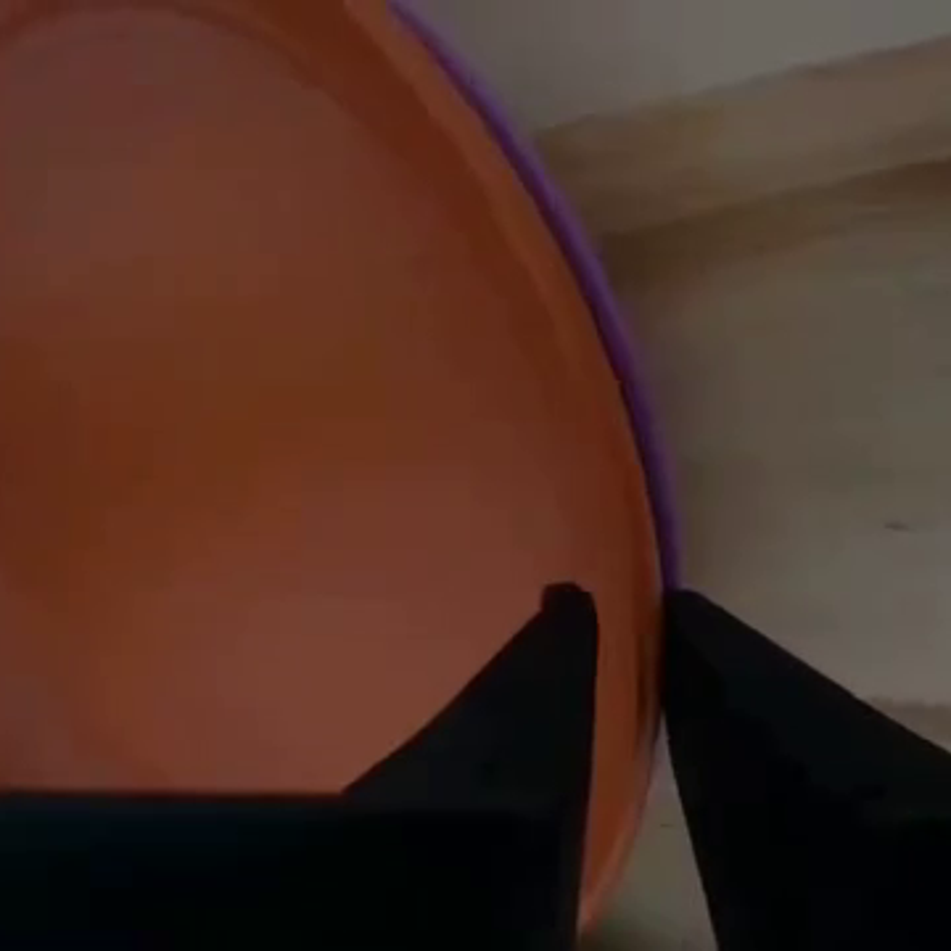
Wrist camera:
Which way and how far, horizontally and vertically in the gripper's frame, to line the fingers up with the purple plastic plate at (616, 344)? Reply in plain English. To center the purple plastic plate at (616, 344) on the tool axis, the gripper moves 0.1 in to the left and 1.4 in up.
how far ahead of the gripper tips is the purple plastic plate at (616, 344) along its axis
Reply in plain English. The approach-axis offset between the TCP and the purple plastic plate at (616, 344) is 0.3 in.
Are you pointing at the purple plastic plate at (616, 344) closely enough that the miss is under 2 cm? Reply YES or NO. NO
